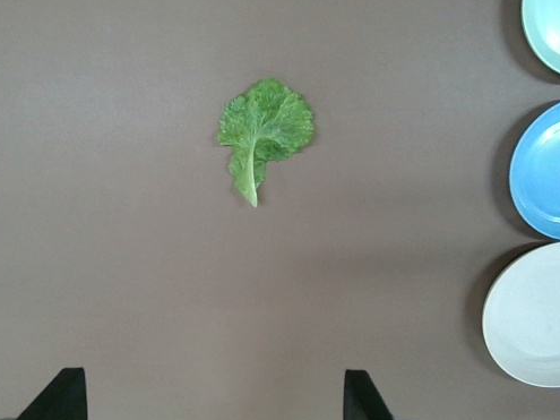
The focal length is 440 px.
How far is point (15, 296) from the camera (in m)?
0.687
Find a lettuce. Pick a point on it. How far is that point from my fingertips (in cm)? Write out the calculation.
Where the fingertips would meet: pixel (214, 394), depth ≈ 16.4 cm
Lettuce: pixel (265, 125), depth ≈ 60.5 cm
Forward = object depth - fingertip depth = 60.5 - 16.4 = 44.1 cm
Right of the fingertips ≈ 4.2 cm
Down from the fingertips ≈ -20.5 cm
Straight-line distance = sqrt(forward^2 + right^2 + down^2) = sqrt(44.1^2 + 4.2^2 + (-20.5)^2) = 48.8 cm
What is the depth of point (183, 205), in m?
0.648
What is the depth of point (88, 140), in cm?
63.4
